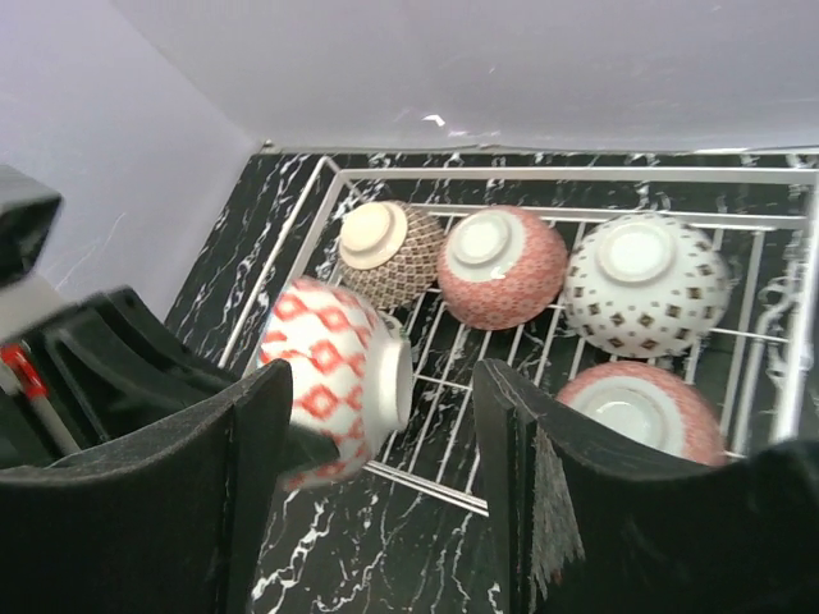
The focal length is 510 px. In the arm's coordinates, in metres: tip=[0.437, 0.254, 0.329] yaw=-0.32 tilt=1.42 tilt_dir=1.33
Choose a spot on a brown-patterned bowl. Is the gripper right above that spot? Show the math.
Brown-patterned bowl: pixel (383, 250)
Spot straight below the gripper: (579, 508)
Gap right in the image ≈ -0.118 m
Gap up in the image ≈ 0.218 m
Image right, in the arm's axes = (cos(yaw), sin(yaw)) = (cos(-0.32), sin(-0.32)) = (0.949, -0.315)
Image up, in the arm's axes = (-sin(yaw), cos(yaw)) = (0.315, 0.949)
Move = gap right * image right + gap up * image up = -0.118 * (0.949, -0.315) + 0.218 * (0.315, 0.949) = (-0.043, 0.244) m
New position = tip + move = (0.437, 0.254) + (-0.043, 0.244) = (0.394, 0.498) m
Length of the move = sqrt((-0.043)^2 + 0.244^2) = 0.248 m
Lined up (within 0.02 m)? 0.248 >= 0.02, so no
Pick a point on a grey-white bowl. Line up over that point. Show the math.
Grey-white bowl: pixel (646, 280)
Spot straight below the gripper: (579, 508)
Gap right in the image ≈ 0.085 m
Gap up in the image ≈ 0.123 m
Image right, in the arm's axes = (cos(yaw), sin(yaw)) = (cos(-0.32), sin(-0.32)) = (0.949, -0.315)
Image up, in the arm's axes = (-sin(yaw), cos(yaw)) = (0.315, 0.949)
Move = gap right * image right + gap up * image up = 0.085 * (0.949, -0.315) + 0.123 * (0.315, 0.949) = (0.119, 0.090) m
New position = tip + move = (0.437, 0.254) + (0.119, 0.090) = (0.556, 0.344) m
Length of the move = sqrt(0.119^2 + 0.090^2) = 0.149 m
Already lined up (within 0.02 m)? 0.149 >= 0.02, so no
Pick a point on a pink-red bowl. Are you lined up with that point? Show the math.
Pink-red bowl: pixel (503, 266)
Spot straight below the gripper: (579, 508)
Gap right in the image ≈ -0.012 m
Gap up in the image ≈ 0.169 m
Image right, in the arm's axes = (cos(yaw), sin(yaw)) = (cos(-0.32), sin(-0.32)) = (0.949, -0.315)
Image up, in the arm's axes = (-sin(yaw), cos(yaw)) = (0.315, 0.949)
Move = gap right * image right + gap up * image up = -0.012 * (0.949, -0.315) + 0.169 * (0.315, 0.949) = (0.042, 0.164) m
New position = tip + move = (0.437, 0.254) + (0.042, 0.164) = (0.479, 0.418) m
Length of the move = sqrt(0.042^2 + 0.164^2) = 0.169 m
Lined up (within 0.02 m)? 0.169 >= 0.02, so no
